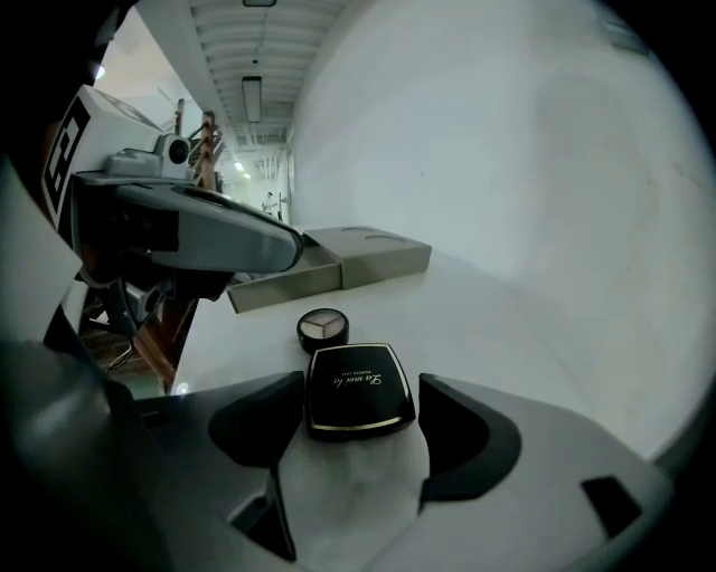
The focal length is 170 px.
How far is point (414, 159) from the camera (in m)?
0.42
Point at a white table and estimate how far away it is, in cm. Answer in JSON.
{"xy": [492, 301], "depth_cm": 23.0}
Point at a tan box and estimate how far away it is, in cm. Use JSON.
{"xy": [336, 261], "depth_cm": 23.4}
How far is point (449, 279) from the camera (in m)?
0.28
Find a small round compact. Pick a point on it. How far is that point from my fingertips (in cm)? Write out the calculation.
Where the fingertips would meet: at (347, 368), depth ≈ 10.7 cm
Small round compact: at (322, 326), depth ≈ 14.7 cm
Ahead = object depth − fingertip depth = 14.7 − 10.7 = 4.0 cm
Right of the fingertips ≈ -2.4 cm
Down from the fingertips ≈ -1.9 cm
Straight-line distance = √(ahead² + right² + down²) = √(4.0² + (-2.4)² + (-1.9)²) = 5.0 cm
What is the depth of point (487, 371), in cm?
12.6
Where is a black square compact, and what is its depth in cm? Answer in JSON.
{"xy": [352, 398], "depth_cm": 9.7}
